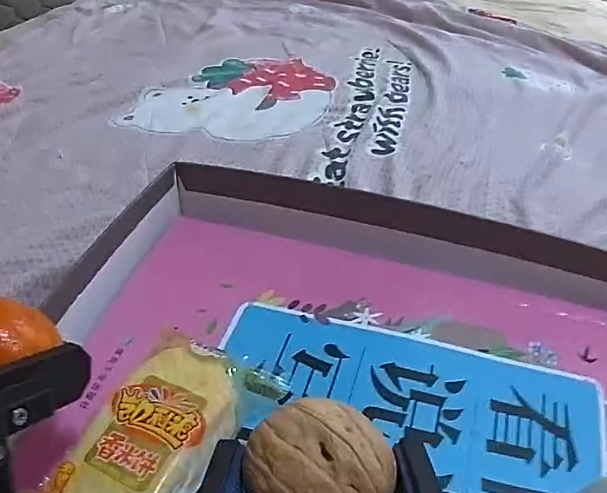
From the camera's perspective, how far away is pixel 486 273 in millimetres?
253

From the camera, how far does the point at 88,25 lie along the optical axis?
0.581 meters

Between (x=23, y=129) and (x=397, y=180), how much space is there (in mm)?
287

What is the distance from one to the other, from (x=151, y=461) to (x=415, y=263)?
161 mm

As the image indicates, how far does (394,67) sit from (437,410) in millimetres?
364

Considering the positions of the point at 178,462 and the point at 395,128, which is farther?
the point at 395,128

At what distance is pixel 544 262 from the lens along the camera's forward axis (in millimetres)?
245

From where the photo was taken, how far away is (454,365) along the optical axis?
214 mm

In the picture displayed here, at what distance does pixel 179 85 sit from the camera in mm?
424

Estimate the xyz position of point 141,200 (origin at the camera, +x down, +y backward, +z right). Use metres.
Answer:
(-0.024, -0.258, -0.081)

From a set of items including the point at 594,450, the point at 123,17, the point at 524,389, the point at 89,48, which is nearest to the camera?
the point at 594,450

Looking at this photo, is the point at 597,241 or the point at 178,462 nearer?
the point at 178,462

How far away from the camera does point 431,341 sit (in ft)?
0.735

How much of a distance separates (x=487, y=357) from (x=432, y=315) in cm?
3.2

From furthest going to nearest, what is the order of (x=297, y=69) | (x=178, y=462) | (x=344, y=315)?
(x=297, y=69), (x=344, y=315), (x=178, y=462)

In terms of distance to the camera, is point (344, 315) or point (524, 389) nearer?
point (524, 389)

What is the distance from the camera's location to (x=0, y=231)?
10.85 inches

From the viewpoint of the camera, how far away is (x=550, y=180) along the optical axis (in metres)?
0.339

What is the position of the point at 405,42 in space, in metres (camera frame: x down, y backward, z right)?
(-0.223, -0.539, 0.107)

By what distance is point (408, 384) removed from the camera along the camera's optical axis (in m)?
0.205

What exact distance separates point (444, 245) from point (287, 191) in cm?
8.3

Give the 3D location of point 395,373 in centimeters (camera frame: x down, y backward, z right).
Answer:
(5.1, -21.0, 3.7)

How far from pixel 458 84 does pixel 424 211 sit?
24.4cm
